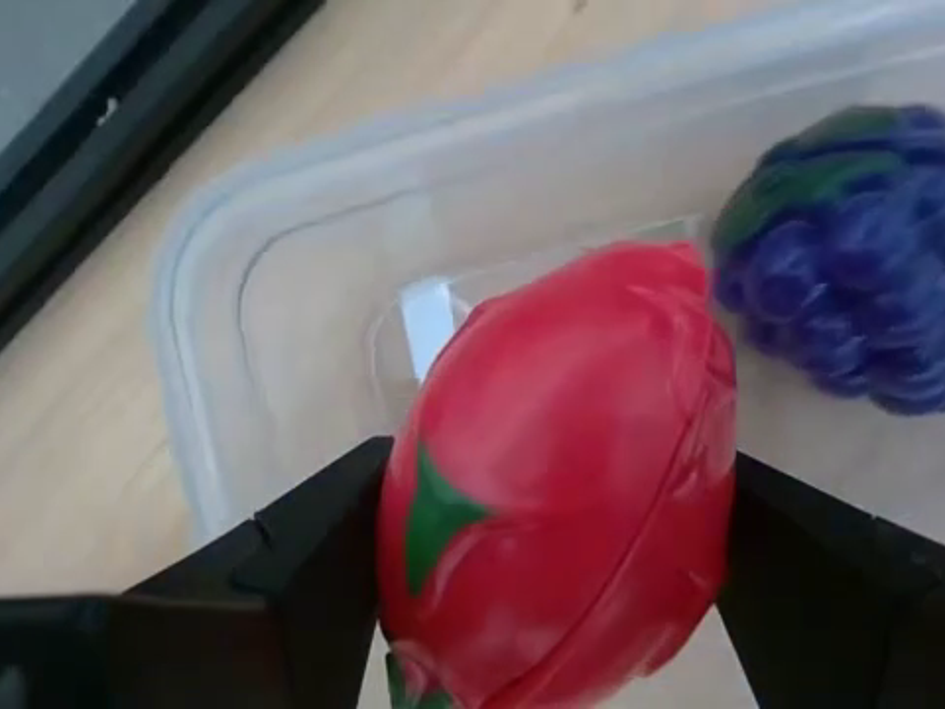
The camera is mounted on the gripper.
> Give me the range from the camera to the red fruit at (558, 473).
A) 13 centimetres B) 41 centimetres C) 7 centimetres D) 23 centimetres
C
